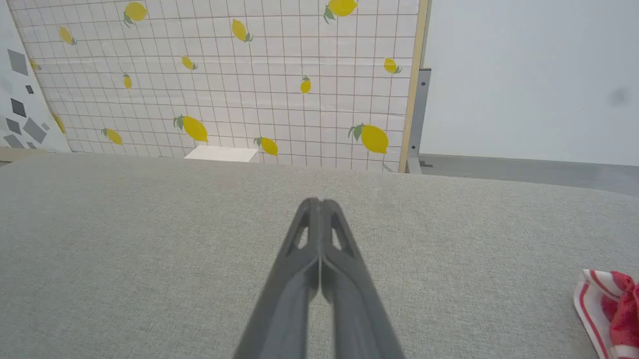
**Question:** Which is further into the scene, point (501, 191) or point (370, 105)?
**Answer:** point (370, 105)

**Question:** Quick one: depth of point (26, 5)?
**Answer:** approximately 0.923 m

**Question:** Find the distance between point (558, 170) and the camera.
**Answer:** approximately 1.084 m

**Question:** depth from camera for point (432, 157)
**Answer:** approximately 1.141 m

